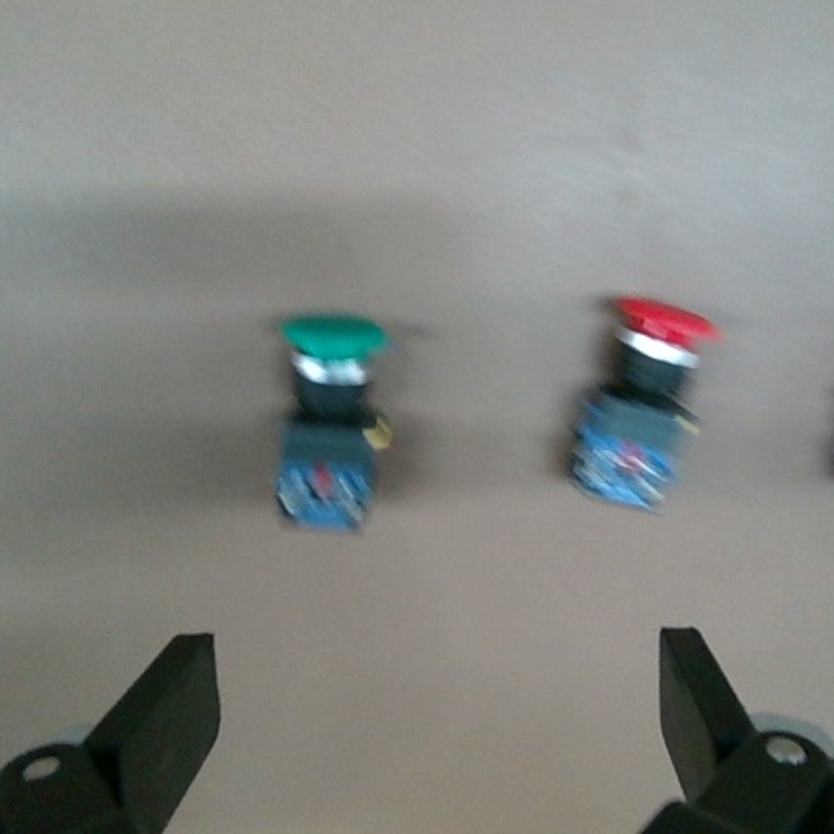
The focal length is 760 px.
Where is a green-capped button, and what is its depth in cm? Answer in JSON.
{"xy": [320, 336], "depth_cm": 27.2}
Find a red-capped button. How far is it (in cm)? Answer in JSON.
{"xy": [663, 322], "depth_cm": 27.7}
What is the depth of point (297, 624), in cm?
32.1
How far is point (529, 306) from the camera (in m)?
0.299
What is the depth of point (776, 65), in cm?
28.6
